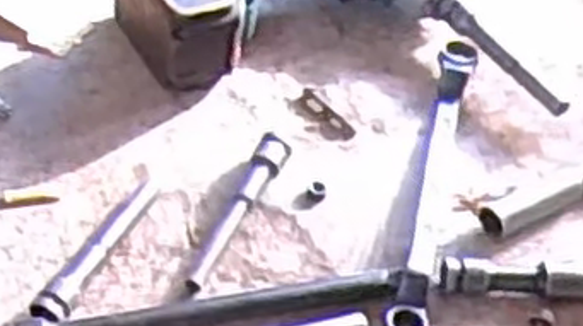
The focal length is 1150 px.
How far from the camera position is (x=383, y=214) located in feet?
2.480

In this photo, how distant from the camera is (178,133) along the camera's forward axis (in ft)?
2.593

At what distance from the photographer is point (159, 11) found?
0.788m

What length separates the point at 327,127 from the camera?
0.808 m

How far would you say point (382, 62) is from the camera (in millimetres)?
865

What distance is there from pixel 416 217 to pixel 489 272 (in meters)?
0.064

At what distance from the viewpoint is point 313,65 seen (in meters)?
0.855

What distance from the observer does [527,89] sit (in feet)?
2.705

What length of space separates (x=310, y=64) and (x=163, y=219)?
0.189 metres

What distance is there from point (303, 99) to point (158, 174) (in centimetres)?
12.9

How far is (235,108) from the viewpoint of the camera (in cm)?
81.2

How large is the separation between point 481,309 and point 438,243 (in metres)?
0.052

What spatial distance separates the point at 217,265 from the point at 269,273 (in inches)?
1.26

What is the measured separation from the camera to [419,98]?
2.734 feet

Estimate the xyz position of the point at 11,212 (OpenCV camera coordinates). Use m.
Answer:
(-0.179, 0.032, 0.726)

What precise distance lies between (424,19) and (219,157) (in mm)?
219

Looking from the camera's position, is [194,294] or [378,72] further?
[378,72]

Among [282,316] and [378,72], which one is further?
[378,72]

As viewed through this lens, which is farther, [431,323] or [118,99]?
[118,99]

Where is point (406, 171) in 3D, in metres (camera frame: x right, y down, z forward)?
(0.076, 0.006, 0.783)

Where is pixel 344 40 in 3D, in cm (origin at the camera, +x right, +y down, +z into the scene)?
(4.0, -9.3, 87.8)
